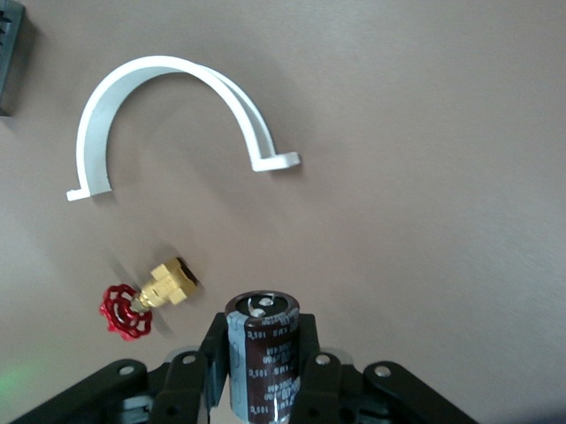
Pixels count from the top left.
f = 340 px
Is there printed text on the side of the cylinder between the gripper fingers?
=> Yes, there is light-coloured printed text on the side of the cylinder.
Give the depth of the white pipe clamp near <96, 136> relative to the camera.
=> approximately 0.278 metres
Need depth of point <61, 129> from the camera.
=> approximately 0.301 metres
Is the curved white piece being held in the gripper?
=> No, the curved white piece is lying on the surface away from the gripper.
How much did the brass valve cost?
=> I can't tell from the photo what the brass valve cost.
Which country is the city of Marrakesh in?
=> Marrakesh is in Morocco.
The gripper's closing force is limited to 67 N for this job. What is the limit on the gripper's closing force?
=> The gripper's closing force is limited to 67 N.
What's nearer the camera in this picture, the red handle near <126, 312> or the dark brown capacitor near <262, 339>?
=> the dark brown capacitor
